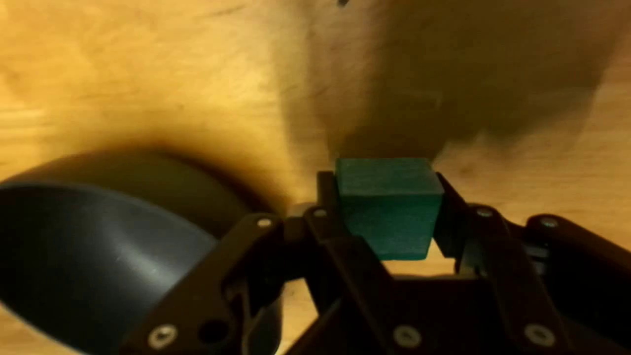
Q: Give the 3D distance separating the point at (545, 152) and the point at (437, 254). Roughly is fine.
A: 9 cm
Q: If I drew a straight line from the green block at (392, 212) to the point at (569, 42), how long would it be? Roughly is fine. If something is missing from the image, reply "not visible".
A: 11 cm
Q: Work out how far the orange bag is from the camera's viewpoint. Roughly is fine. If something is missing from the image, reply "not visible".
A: not visible
